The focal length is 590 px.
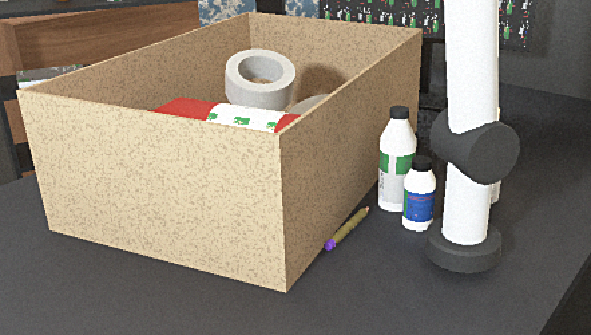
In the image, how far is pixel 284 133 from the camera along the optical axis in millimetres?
689

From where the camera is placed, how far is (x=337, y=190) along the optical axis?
34.65 inches

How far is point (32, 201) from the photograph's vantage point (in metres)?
1.027

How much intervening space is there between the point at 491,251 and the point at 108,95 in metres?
0.643

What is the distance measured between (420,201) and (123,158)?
420mm

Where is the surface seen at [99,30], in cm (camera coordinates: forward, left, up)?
(214.4, 67.4, 47.7)

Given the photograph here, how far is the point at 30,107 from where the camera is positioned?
849mm

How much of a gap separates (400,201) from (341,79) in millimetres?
423

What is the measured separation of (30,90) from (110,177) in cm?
16.7

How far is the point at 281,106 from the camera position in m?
0.991

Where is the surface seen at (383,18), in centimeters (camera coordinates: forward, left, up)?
(140.5, -21.2, 35.9)

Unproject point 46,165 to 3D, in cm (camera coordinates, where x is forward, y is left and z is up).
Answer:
(88.4, 35.0, 0.3)

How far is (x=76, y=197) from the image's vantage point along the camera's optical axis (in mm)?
883

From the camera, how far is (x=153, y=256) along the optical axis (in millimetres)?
862

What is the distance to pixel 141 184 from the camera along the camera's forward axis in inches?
32.00

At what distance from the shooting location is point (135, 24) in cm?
224.4
